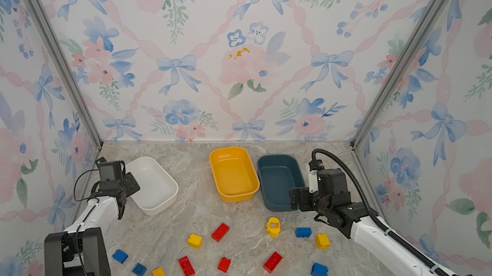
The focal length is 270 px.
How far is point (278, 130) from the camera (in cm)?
122.3
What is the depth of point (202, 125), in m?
1.196
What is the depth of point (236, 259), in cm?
89.6
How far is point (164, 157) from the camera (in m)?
1.180
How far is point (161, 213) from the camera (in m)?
0.999
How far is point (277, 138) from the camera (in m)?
1.255
